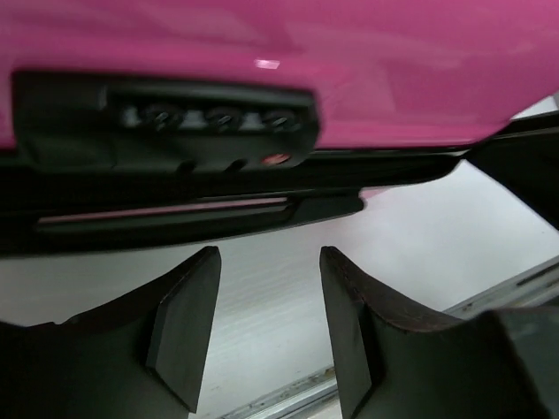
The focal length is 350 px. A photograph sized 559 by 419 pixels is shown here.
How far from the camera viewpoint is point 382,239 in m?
0.335

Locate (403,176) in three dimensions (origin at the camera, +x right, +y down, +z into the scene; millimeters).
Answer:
(71, -19, 197)

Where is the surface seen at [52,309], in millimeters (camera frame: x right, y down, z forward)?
(-141, 63, 214)

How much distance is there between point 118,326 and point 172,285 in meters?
0.032

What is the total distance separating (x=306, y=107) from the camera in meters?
0.106

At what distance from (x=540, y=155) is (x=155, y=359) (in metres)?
0.214

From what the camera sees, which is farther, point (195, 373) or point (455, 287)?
point (455, 287)

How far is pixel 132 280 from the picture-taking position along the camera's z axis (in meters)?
0.236

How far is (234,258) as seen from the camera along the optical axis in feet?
0.887

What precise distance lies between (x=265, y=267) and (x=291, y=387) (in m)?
0.093

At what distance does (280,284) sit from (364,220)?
0.109 meters

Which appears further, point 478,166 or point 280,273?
point 280,273

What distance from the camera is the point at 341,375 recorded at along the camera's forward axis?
102 mm

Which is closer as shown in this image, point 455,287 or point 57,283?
point 57,283

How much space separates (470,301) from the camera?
1.181 feet

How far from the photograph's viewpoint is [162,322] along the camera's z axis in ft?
0.266

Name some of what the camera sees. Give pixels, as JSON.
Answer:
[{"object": "number lock", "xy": [210, 120]}, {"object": "black handle", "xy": [201, 213]}]

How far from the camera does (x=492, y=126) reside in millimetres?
172
